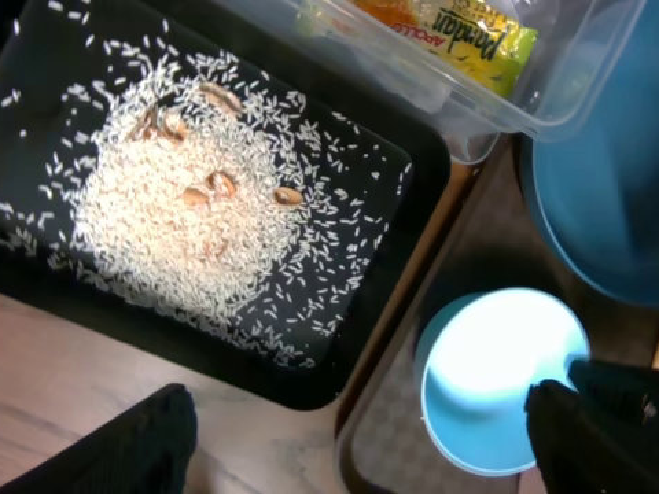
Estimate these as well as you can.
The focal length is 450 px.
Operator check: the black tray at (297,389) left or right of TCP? left
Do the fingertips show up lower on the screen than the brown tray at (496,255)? yes
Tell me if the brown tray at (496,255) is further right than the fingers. yes
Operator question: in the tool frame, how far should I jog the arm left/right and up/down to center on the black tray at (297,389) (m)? left by 0.039, down by 0.141
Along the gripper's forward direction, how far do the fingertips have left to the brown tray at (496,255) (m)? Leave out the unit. 0.218
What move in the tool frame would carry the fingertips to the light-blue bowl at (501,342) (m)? right by 0.106, down by 0.133, forward by 0.191
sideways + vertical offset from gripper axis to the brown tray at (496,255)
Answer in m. right by 0.101, down by 0.075
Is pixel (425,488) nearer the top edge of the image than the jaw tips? no
